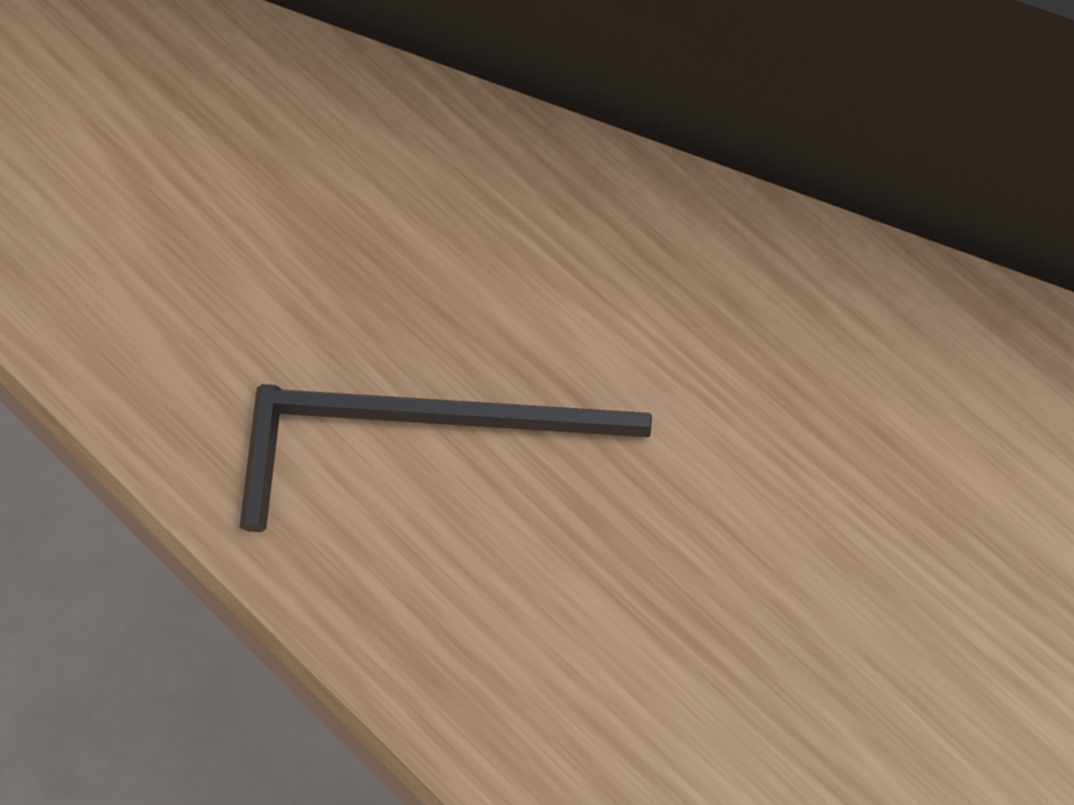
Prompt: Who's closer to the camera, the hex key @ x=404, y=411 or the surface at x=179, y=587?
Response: the hex key @ x=404, y=411

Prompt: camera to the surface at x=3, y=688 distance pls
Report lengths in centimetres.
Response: 100.0 centimeters

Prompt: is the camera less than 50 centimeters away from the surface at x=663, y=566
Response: yep

